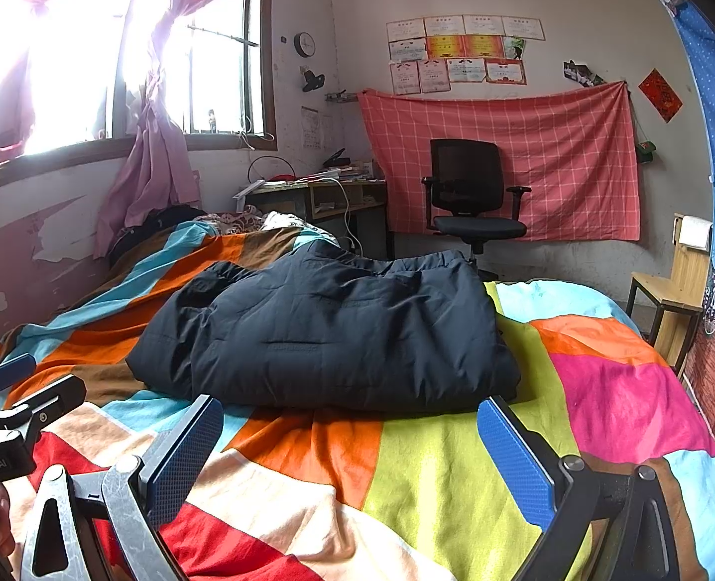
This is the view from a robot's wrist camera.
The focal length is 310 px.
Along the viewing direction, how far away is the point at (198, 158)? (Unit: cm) about 106.0 centimeters
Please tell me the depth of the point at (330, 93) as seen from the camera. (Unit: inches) about 72.6 inches
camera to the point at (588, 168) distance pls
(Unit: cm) about 143.2 centimeters
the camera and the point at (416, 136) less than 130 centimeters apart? no
